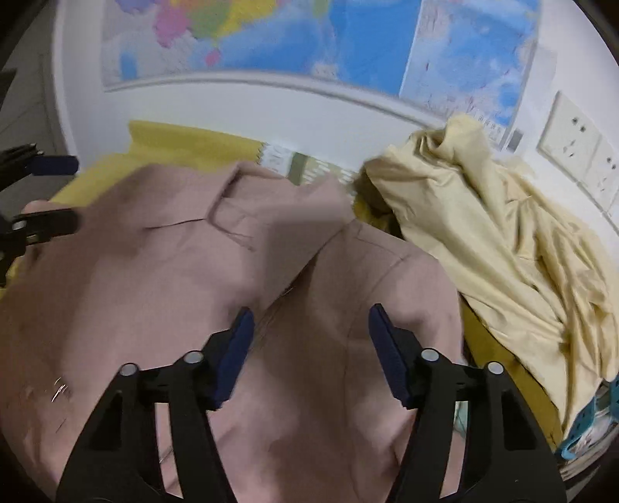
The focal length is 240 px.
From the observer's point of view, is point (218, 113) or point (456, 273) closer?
point (456, 273)

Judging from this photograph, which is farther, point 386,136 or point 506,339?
point 386,136

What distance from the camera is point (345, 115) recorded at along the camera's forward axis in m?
0.221

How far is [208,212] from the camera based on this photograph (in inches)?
9.03

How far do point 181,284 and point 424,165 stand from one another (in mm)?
214

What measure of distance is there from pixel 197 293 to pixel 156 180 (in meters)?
0.165

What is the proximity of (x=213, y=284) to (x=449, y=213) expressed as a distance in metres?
0.192

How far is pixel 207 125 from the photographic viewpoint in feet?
0.996

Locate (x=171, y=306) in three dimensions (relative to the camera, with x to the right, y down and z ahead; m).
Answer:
(-0.117, 0.045, 0.171)

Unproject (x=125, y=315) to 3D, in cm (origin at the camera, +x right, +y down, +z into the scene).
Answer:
(-16.1, 5.5, 15.5)

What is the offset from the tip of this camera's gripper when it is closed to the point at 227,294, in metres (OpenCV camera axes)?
(-0.072, -0.001, 0.060)

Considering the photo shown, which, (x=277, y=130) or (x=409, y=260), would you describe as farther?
(x=277, y=130)

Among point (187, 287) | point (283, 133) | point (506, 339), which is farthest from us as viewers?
point (283, 133)

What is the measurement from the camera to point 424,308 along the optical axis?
0.130 m

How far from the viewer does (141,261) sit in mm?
192

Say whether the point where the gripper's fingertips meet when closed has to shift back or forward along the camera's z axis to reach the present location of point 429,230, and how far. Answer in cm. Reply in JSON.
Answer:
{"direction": "forward", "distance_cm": 3.0}

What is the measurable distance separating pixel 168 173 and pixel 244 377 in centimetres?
24.5

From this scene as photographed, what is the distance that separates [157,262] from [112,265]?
57 mm

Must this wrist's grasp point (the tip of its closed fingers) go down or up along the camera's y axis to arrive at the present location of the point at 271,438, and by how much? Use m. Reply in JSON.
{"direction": "down", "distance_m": 0.083}

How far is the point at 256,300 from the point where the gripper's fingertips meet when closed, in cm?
7.3

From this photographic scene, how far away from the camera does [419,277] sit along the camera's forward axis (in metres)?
0.140

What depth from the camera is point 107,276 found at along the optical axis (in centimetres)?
17.1

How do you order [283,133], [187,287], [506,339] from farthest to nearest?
[283,133], [187,287], [506,339]

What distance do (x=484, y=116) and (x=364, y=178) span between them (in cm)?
15.3

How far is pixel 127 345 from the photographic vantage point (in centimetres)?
13.9

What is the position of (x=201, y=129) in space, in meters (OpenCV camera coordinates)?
(-0.175, -0.193, 0.313)

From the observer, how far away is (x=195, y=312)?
0.567ft
